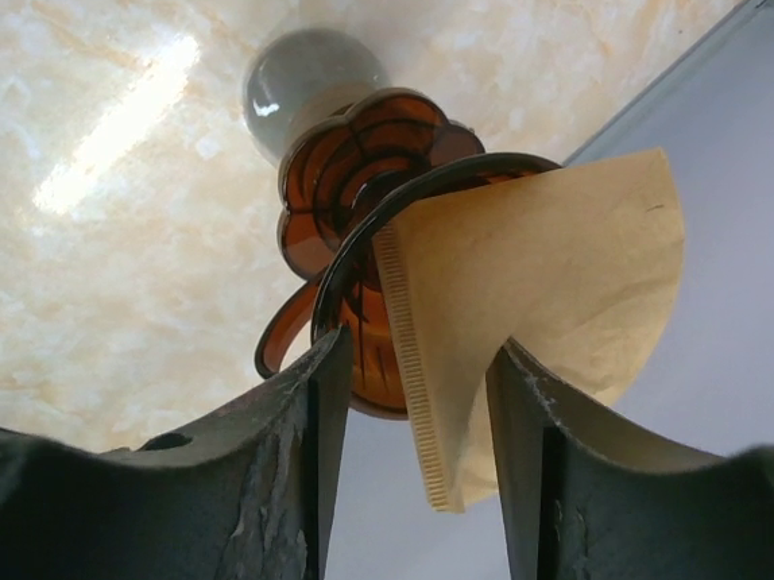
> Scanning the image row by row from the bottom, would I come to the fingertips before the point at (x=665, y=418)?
No.
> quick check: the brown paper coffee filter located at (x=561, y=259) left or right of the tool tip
Right for the brown paper coffee filter located at (x=561, y=259).
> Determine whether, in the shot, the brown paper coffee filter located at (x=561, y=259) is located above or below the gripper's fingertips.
The brown paper coffee filter located at (x=561, y=259) appears above the gripper's fingertips in the shot.
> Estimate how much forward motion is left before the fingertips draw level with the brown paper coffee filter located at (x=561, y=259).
0.7 cm ahead.
